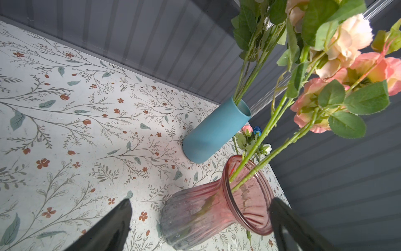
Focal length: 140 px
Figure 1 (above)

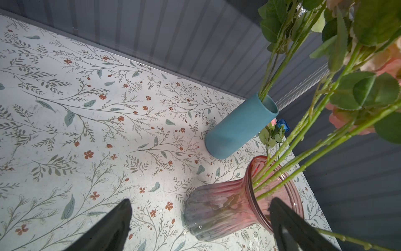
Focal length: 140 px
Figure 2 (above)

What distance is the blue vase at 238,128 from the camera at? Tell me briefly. About 35.5 centimeters from the camera.
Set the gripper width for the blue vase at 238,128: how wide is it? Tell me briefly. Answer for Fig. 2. Something like 8.3 centimeters.
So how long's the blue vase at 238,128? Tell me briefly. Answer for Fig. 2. around 22.3 centimeters
